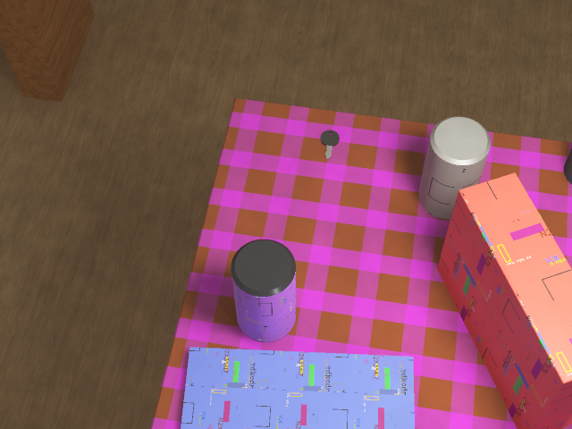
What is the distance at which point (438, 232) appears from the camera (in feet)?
3.603

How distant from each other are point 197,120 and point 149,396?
28.54 inches

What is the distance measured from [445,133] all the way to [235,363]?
1.113 feet

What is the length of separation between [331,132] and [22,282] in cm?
115.8

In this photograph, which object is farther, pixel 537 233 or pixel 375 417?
pixel 375 417

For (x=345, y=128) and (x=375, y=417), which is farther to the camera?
(x=345, y=128)

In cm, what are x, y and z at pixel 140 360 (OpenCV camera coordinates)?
(-31.2, 31.3, 199.8)

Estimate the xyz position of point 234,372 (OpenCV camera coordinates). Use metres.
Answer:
(-0.055, 0.169, 0.999)

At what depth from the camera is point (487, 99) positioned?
7.728 feet

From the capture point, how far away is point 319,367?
1.000 metres

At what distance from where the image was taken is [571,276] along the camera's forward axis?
2.879ft

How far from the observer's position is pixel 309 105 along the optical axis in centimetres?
235.2

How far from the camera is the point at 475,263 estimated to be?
0.947m

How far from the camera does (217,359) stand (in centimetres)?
100.6

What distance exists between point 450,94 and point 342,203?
1326mm

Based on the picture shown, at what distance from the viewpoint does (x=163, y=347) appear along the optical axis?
2.014 m

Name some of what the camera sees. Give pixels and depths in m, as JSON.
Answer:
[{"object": "can", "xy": [452, 164], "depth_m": 1.007}]

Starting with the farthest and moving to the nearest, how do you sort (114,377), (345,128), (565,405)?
(114,377)
(345,128)
(565,405)
